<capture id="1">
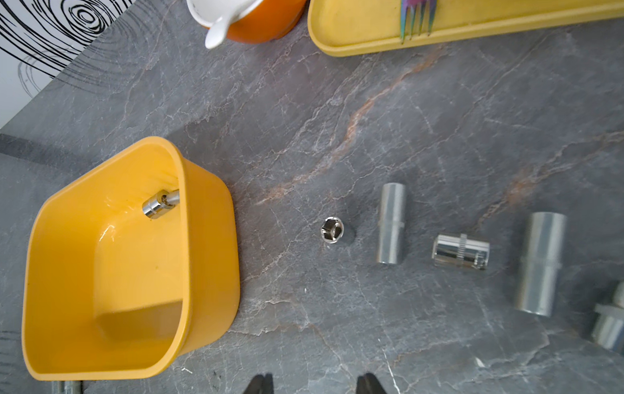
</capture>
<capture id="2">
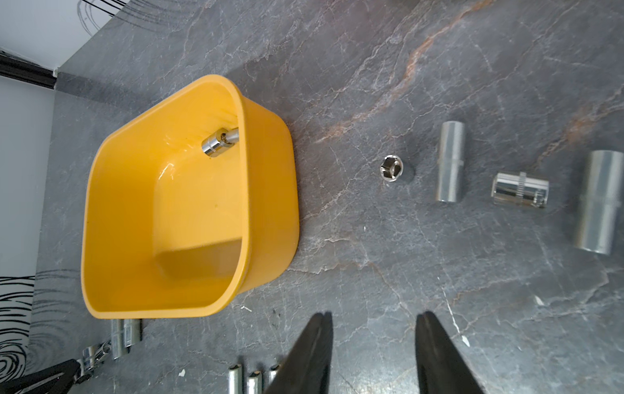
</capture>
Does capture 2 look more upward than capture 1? no
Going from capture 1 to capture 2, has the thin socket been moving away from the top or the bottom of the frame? the bottom
